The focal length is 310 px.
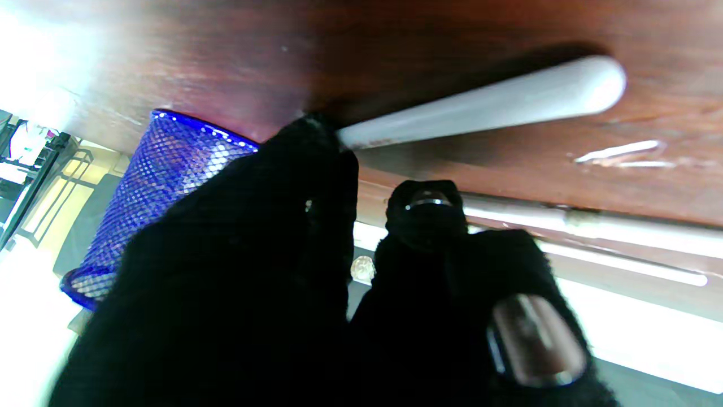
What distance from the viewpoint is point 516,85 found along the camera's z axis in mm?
56

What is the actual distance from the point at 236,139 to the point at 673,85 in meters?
0.163

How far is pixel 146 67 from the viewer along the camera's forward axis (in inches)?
4.41

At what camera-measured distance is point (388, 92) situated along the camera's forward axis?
0.076 m

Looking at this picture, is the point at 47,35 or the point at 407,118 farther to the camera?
the point at 47,35

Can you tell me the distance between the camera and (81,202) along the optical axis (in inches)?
28.35

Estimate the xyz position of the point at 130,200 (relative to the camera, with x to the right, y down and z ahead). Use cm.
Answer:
(-12.4, -0.1, 16.4)

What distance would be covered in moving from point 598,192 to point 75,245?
3.071ft

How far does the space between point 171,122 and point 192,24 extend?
4.10 inches

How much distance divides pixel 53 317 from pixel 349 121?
34.60 inches

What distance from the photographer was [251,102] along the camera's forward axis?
0.112 metres

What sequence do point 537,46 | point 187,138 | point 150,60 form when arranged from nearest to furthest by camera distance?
point 537,46 < point 150,60 < point 187,138

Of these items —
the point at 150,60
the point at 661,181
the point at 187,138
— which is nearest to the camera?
the point at 661,181

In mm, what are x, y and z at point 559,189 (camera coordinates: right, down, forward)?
(63, -4, 99)

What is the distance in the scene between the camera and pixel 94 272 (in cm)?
15.6

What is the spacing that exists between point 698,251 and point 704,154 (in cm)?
5.5

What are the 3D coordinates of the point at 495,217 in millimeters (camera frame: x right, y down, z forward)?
(56, 7, 130)

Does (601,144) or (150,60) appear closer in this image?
(601,144)

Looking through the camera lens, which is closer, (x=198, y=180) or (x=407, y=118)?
(x=407, y=118)

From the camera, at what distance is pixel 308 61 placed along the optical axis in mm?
75

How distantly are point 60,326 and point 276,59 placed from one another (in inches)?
34.03

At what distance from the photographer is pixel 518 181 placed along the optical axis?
0.340 ft

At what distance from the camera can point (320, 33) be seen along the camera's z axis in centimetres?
6.3
